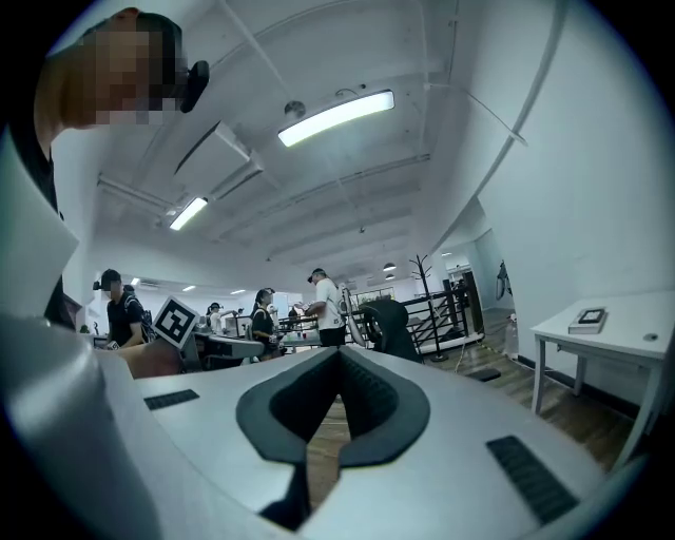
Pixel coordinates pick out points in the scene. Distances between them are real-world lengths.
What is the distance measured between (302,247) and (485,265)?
613.6 centimetres

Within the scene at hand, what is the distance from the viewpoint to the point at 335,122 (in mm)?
1342

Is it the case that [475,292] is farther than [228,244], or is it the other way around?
[228,244]

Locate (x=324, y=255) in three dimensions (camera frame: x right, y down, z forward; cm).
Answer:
(-59.7, -52.5, 619.6)

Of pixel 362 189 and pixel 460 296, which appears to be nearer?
pixel 460 296

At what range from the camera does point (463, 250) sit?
14.657 ft

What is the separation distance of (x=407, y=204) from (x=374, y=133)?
8.642 ft

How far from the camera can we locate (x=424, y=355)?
2.40m

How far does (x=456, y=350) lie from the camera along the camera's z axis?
219.0 cm

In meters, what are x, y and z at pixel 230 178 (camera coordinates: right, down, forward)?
(-1.397, -1.160, 1.641)

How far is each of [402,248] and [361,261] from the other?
1.66 meters

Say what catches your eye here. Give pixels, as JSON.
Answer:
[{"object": "chair", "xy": [388, 327]}]

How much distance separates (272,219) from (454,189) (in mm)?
3960

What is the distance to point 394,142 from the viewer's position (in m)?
2.15

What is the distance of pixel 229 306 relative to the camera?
4.44 meters

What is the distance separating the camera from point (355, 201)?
381.7cm

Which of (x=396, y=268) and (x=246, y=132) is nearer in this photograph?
(x=246, y=132)

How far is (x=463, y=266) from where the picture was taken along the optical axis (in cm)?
436.1
